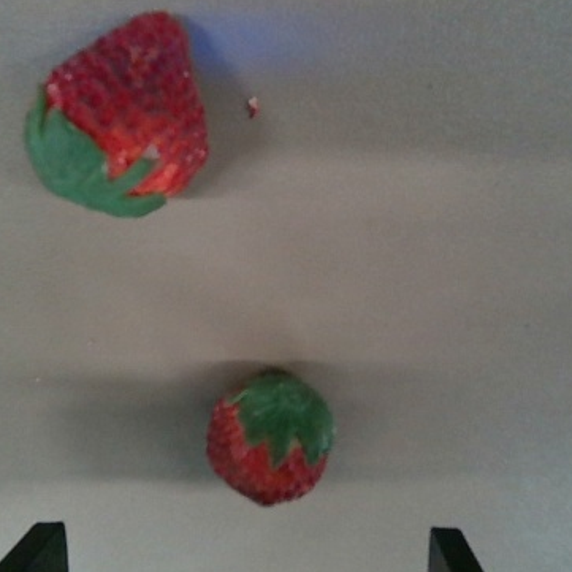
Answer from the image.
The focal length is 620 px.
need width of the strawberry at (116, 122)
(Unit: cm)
3.3 cm
